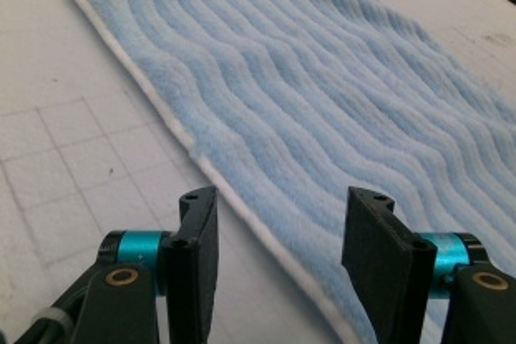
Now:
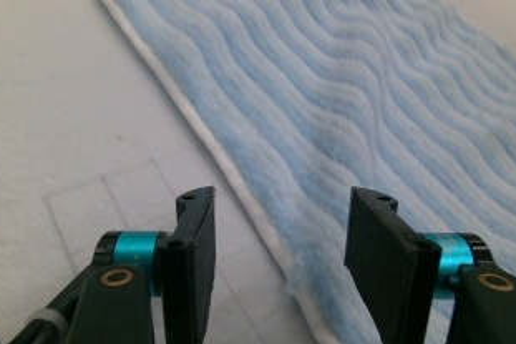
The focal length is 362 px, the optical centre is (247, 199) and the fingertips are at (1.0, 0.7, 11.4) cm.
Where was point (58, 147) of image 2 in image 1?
out of view
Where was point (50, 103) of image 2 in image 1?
out of view
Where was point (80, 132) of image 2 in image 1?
[19, 74]
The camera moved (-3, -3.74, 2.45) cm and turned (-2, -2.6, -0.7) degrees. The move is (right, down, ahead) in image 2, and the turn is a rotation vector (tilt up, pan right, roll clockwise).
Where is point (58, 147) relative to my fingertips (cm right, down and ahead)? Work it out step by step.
In image 1: out of view, so can't triangulate
Estimated depth ≈ 13.4 cm
Right of the camera = (x − centre x) × depth / focal length = (58 − 247) × 13.4 / 362 = -7.0 cm
Down from the camera = (y − centre y) × depth / focal length = (147 − 199) × 13.4 / 362 = -1.9 cm
Offset = (right, down, depth) − fingertips = (-7.0, -1.9, 13.4) − (1.0, 0.7, 11.4) = (-8.0, -2.6, 2.0) cm
Would the fingertips close on that exact spot? no
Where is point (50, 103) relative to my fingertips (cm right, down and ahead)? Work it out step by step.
In image 1: out of view, so can't triangulate
Estimated depth ≈ 14.4 cm
Right of the camera = (x − centre x) × depth / focal length = (50 − 247) × 14.4 / 362 = -7.8 cm
Down from the camera = (y − centre y) × depth / focal length = (103 − 199) × 14.4 / 362 = -3.8 cm
Offset = (right, down, depth) − fingertips = (-7.8, -3.8, 14.4) − (1.0, 0.7, 11.4) = (-8.8, -4.5, 3.0) cm
Would the fingertips close on that exact spot? no
